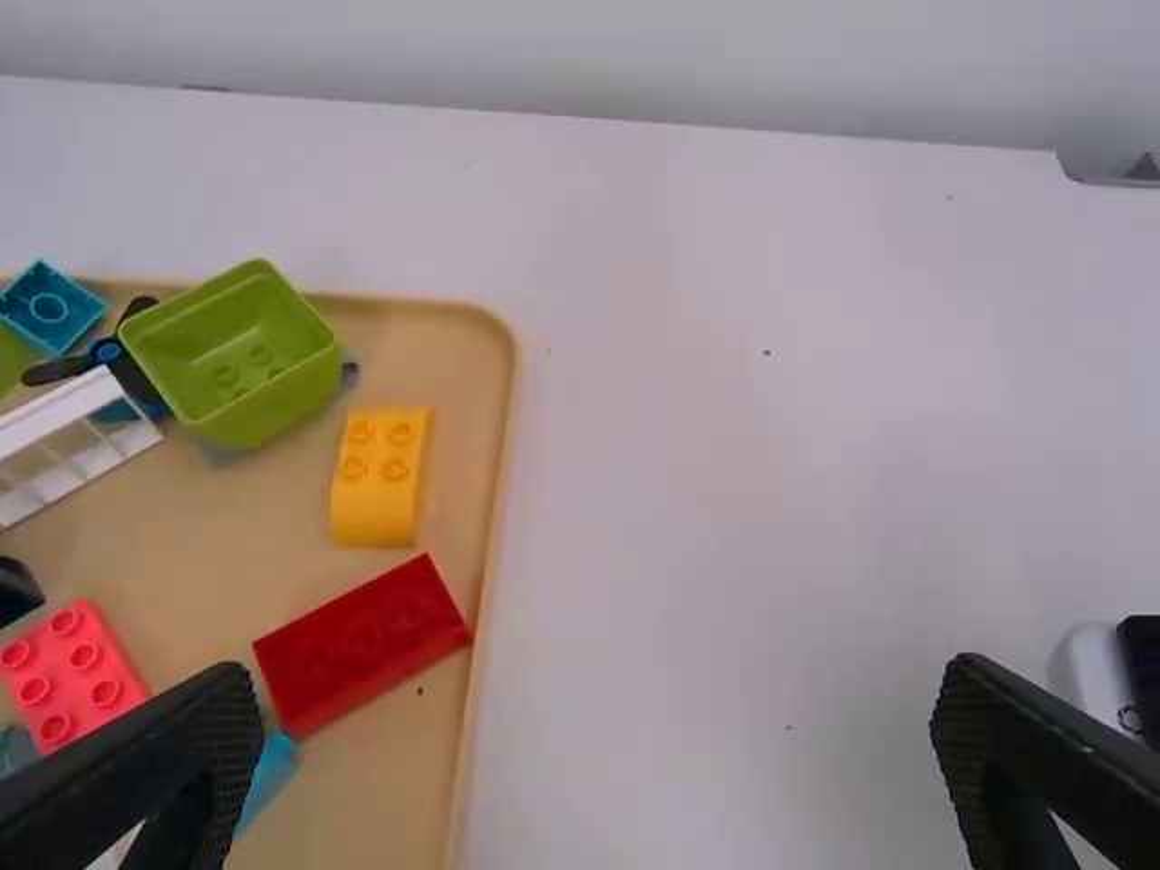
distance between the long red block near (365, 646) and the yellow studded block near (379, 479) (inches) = 2.6
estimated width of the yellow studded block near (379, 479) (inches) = 1.3
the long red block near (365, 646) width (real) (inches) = 1.4
